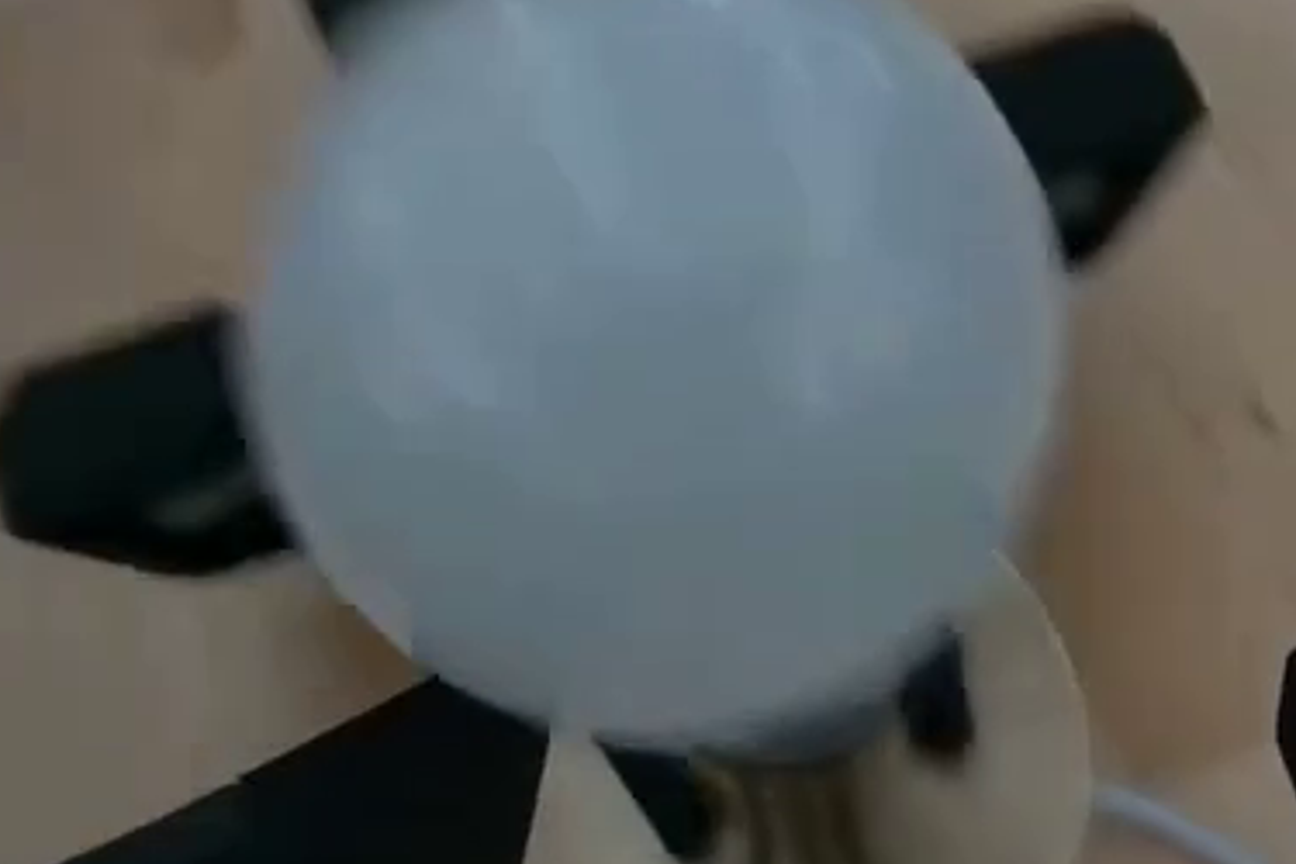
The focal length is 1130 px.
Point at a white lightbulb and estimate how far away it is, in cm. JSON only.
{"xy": [654, 323], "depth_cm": 6.8}
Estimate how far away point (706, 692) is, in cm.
7.5
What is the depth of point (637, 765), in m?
0.173
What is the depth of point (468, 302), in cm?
6.8
